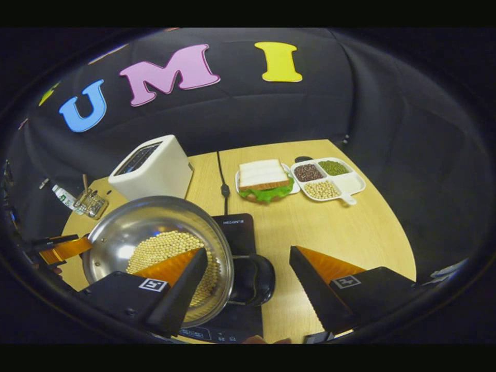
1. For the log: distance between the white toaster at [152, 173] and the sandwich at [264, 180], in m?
Just about 0.217m.
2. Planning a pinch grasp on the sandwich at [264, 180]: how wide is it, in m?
The sandwich at [264, 180]: about 0.108m.
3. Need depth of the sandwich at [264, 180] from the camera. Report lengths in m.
About 0.297m.
